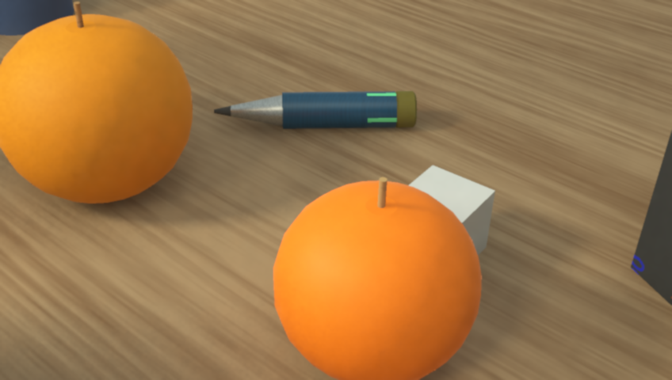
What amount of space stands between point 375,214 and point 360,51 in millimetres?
249

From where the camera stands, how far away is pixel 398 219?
25.8cm

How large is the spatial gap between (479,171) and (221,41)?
19.1 cm

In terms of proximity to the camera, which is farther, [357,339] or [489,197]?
[489,197]

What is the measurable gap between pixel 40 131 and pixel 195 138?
102mm

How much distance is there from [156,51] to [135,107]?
29 millimetres

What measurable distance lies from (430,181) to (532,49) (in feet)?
0.65

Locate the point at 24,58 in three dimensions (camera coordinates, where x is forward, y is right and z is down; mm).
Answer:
(326, -122, -52)

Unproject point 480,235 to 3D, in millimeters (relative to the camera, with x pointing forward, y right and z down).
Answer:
(336, 58, 18)

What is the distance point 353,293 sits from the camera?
0.25 metres

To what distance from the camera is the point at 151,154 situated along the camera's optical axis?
337mm

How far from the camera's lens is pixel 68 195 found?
1.121ft

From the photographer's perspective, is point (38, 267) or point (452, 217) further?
point (38, 267)

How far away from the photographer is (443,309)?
0.828ft

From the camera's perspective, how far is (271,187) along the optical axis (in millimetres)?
379

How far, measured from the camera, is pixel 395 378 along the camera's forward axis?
0.858 ft

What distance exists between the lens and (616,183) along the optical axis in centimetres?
38.7

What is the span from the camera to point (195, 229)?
353mm

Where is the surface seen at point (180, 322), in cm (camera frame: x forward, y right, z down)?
(30.8, -5.8, 4.9)

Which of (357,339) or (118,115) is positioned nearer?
(357,339)

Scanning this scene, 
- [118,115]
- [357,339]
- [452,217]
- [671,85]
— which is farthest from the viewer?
[671,85]

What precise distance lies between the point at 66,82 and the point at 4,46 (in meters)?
0.20

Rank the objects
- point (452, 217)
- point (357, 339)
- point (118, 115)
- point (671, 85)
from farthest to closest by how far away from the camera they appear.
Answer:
point (671, 85) → point (118, 115) → point (452, 217) → point (357, 339)
